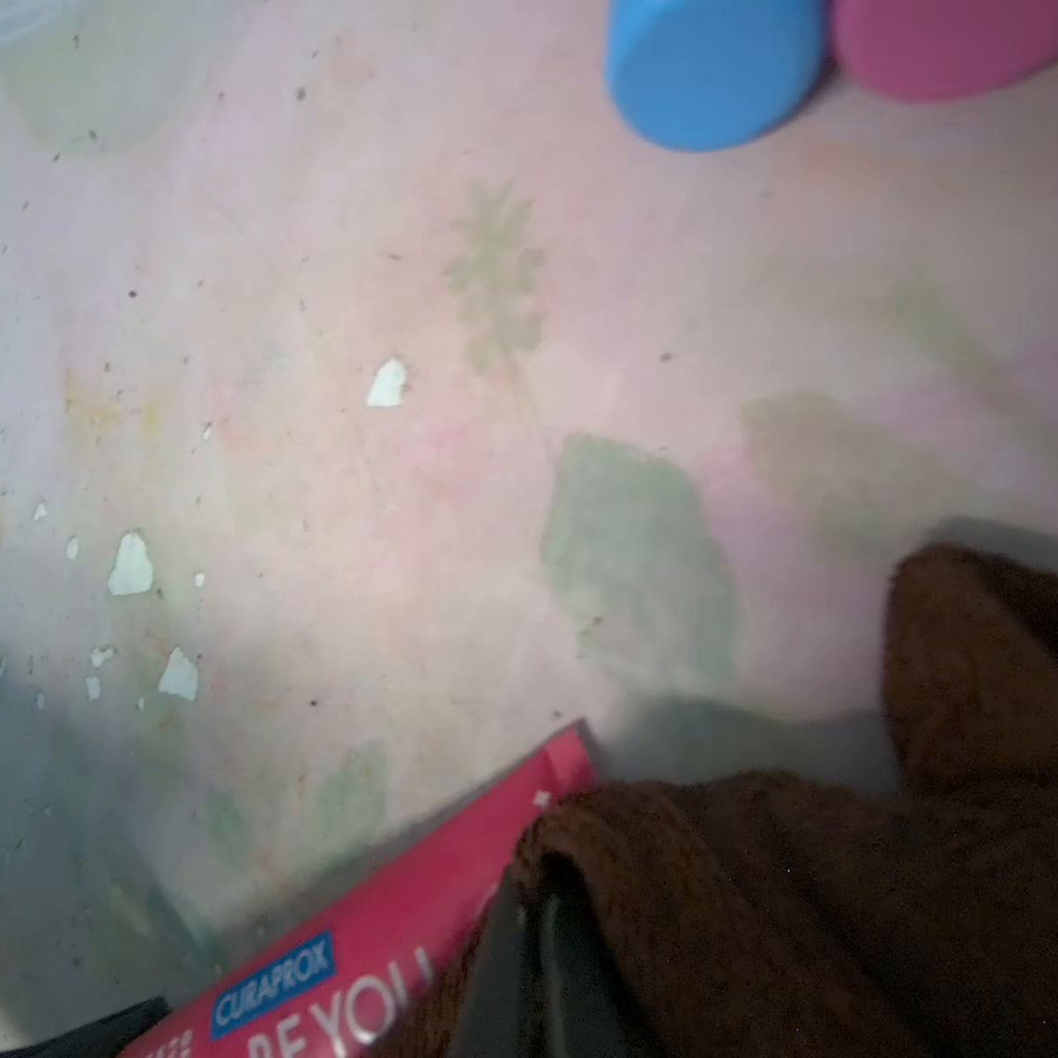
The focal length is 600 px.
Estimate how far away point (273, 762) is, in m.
0.144
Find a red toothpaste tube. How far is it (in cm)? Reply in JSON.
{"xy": [312, 1001], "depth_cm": 11.5}
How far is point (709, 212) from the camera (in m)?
0.100
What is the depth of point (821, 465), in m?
0.090
